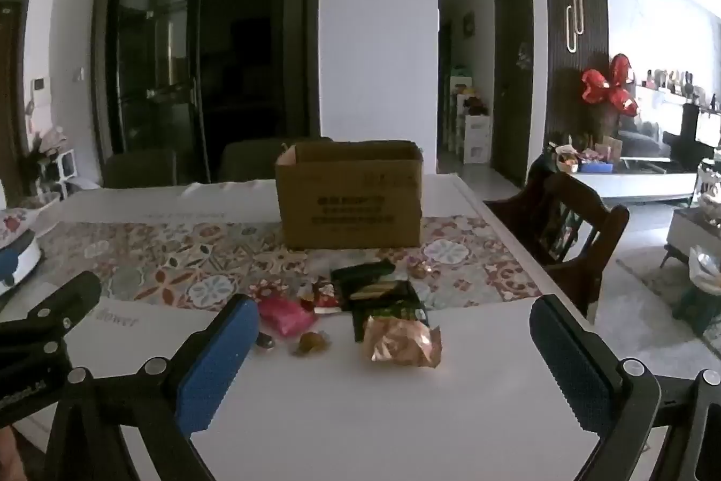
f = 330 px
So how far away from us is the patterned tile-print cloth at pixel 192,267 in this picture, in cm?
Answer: Estimated at 46.8 centimetres.
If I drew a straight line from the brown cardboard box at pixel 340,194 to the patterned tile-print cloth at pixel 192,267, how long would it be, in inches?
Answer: Straight line: 11.2 inches.
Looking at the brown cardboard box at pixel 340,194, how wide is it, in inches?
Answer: Something like 8.9 inches.
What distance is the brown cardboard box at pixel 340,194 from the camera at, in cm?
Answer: Close to 50.7 centimetres.
